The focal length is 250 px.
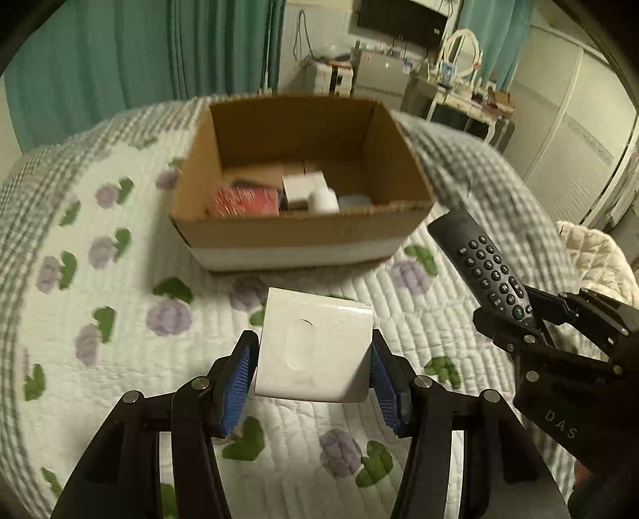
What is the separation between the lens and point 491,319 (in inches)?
5.31

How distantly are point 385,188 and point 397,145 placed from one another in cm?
6.3

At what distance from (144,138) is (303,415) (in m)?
0.529

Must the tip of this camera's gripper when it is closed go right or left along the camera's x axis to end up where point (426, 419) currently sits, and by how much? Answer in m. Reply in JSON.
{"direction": "right", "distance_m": 0.034}

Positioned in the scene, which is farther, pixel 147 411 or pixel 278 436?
pixel 278 436

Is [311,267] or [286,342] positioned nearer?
[286,342]

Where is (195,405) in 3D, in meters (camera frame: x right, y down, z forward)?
(-0.035, 0.041, 0.062)

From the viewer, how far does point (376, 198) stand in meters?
0.332

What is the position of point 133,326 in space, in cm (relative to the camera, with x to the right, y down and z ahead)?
(-18.0, 5.5, 20.1)

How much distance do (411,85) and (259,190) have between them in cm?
217.3

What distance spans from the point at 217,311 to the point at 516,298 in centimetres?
27.5

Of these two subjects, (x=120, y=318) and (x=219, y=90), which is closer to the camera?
(x=120, y=318)

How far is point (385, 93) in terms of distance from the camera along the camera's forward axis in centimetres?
142.3

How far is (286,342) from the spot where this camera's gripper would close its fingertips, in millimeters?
33

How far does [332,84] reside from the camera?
1330 mm

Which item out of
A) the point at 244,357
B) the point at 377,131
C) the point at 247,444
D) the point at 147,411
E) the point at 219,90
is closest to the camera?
the point at 147,411

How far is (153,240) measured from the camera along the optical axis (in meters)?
0.264

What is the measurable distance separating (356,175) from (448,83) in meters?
1.953

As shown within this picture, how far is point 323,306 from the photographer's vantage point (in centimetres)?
10.6

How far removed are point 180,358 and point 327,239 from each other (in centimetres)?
17.9

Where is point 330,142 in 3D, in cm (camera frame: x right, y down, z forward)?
(3.1, -19.6, 33.1)

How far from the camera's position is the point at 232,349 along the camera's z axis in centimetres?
22.0

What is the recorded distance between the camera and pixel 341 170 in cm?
35.6

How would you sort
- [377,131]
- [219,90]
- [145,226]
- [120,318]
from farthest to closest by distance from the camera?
[219,90] > [377,131] > [145,226] > [120,318]

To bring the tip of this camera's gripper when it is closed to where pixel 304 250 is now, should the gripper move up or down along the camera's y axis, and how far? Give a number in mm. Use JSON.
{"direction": "up", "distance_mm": 57}

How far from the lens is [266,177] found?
0.336 meters

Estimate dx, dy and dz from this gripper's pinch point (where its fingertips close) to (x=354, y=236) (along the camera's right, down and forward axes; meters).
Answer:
(0.042, -0.070, 0.097)
